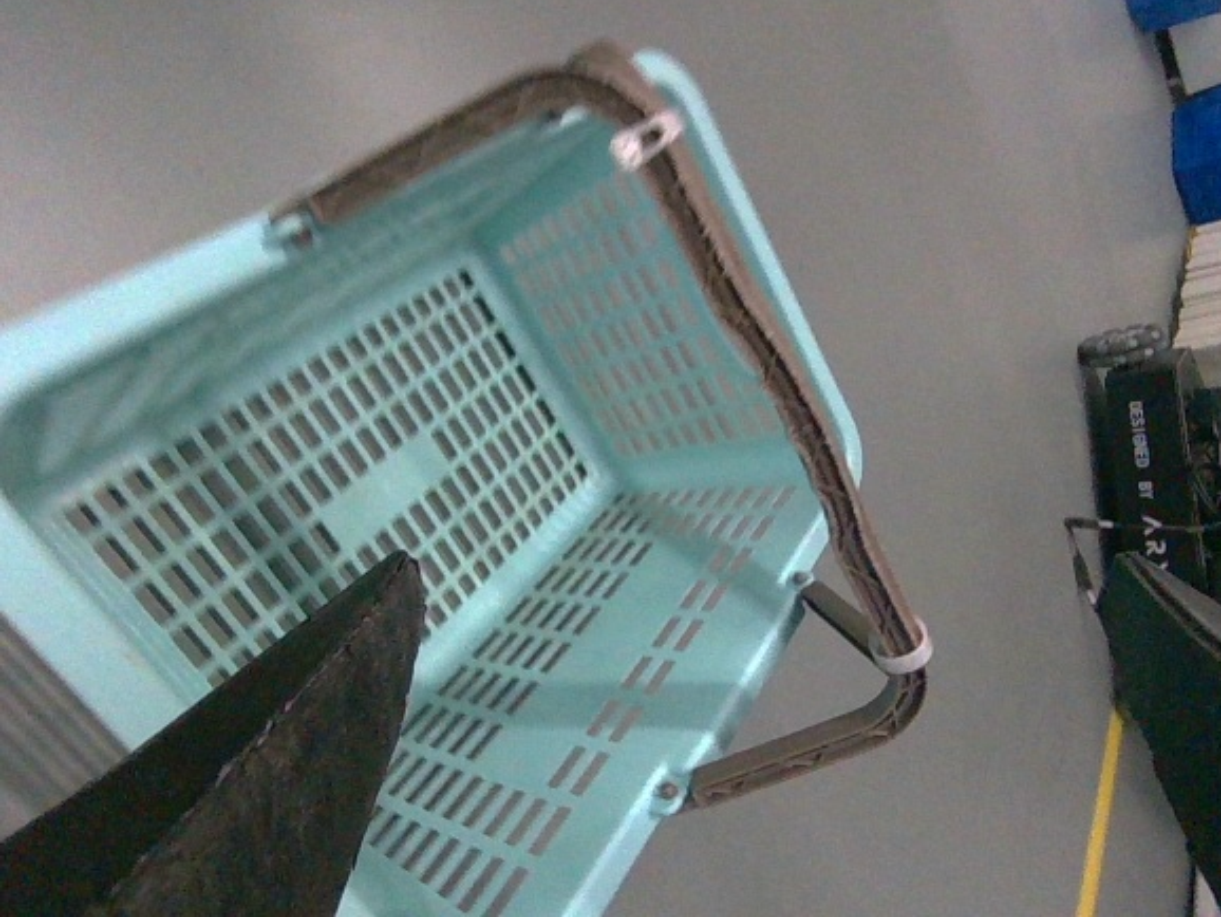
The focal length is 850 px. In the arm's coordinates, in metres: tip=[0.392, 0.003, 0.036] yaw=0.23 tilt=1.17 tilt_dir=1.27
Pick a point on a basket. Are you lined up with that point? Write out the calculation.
Basket: at (129, 334)
Spot straight below the gripper: (87, 672)
Error right in the picture ≈ -0.018 m (measured parallel to the ground, though from here the point appears right of the landing spot)
Error up in the picture ≈ 0.091 m
Picture right, in the arm's axes = (cos(yaw), sin(yaw)) = (cos(0.23), sin(0.23)) = (0.974, 0.228)
Picture up, in the arm's axes = (-sin(yaw), cos(yaw)) = (-0.228, 0.974)
Move = error right · picture right + error up · picture up = -0.018 · (0.974, 0.228) + 0.091 · (-0.228, 0.974) = (-0.038, 0.085) m
New position = tip + move = (0.392, 0.003) + (-0.038, 0.085) = (0.354, 0.088) m
Length of the move = √((-0.038)² + 0.085²) = 0.093 m
Lined up (within 0.02 m)? 0.093 ≥ 0.02, so no
